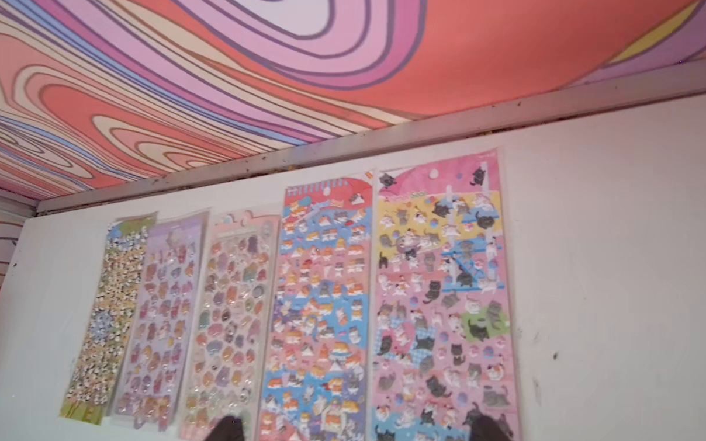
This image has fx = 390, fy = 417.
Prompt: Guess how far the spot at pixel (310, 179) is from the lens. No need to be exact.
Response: approximately 37 centimeters

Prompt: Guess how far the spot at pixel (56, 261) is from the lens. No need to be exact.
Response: approximately 58 centimeters

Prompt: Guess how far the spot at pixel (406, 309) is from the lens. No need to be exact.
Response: approximately 28 centimeters

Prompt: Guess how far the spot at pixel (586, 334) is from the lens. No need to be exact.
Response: approximately 22 centimeters

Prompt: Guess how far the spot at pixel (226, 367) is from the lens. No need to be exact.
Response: approximately 35 centimeters

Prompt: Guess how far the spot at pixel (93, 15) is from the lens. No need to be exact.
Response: approximately 29 centimeters

